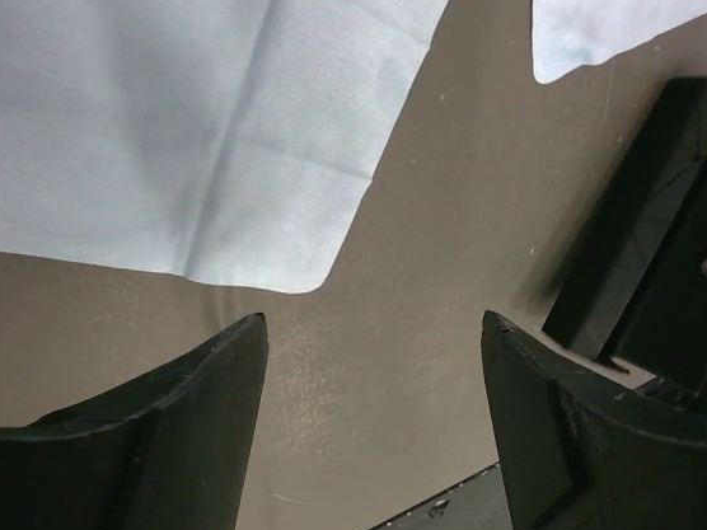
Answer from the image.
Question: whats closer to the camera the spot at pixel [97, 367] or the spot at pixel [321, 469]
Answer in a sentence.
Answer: Pretty sure it's the spot at pixel [97, 367].

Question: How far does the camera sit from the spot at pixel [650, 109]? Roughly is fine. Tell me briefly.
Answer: Depth: 0.27 metres.

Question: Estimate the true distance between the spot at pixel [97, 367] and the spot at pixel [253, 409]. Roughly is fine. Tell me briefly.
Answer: roughly 0.08 metres

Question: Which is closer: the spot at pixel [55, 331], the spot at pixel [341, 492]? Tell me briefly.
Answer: Looks like the spot at pixel [55, 331].

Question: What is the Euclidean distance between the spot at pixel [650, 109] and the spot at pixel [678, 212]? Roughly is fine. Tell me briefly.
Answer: About 0.06 metres.

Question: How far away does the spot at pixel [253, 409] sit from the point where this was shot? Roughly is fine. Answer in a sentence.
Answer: It's 0.13 metres away.

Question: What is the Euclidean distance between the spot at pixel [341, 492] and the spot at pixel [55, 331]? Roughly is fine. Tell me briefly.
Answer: Roughly 0.19 metres.

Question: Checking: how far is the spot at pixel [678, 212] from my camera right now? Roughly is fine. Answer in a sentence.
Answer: The depth is 0.28 metres.

